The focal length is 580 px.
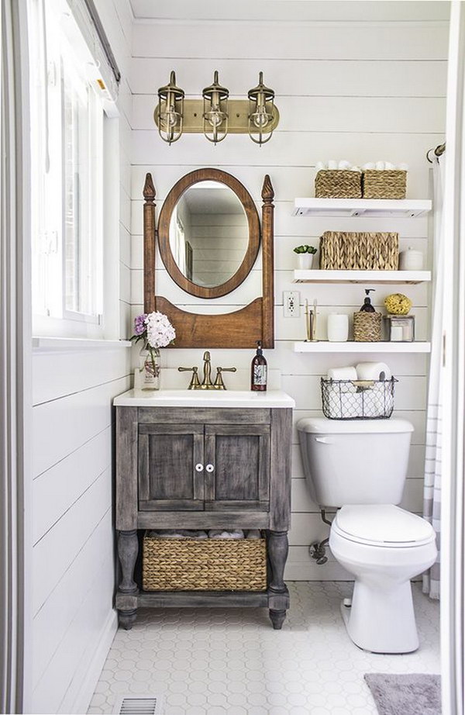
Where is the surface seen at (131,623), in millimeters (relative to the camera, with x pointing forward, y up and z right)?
(2301, -1053, -401)

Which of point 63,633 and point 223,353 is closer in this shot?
point 63,633

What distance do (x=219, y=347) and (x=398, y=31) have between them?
171 cm

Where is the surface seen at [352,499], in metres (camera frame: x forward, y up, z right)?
(2.54, -0.62, 0.52)

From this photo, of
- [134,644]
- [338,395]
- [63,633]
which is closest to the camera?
[63,633]

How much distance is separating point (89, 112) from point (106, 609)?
72.1 inches

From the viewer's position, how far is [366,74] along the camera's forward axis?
9.06 feet

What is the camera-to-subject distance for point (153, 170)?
2762 mm

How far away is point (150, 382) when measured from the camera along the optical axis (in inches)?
103

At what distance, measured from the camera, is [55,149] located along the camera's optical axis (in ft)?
5.53

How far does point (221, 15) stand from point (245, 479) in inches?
82.6

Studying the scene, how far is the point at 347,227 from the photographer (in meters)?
2.78

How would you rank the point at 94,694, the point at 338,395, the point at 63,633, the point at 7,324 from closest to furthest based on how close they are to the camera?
the point at 7,324 → the point at 63,633 → the point at 94,694 → the point at 338,395

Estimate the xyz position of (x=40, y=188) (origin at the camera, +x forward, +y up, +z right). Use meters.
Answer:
(1.56, 0.46, -0.52)

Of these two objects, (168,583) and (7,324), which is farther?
(168,583)

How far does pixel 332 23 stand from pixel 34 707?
9.51 ft

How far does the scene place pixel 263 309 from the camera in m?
2.76

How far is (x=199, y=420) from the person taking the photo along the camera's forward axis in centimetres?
226

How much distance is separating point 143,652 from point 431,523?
4.42ft

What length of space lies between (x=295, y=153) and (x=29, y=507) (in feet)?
7.27

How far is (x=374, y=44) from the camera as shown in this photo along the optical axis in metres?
2.75

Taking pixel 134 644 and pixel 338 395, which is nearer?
pixel 134 644

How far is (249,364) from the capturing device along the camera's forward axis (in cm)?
278
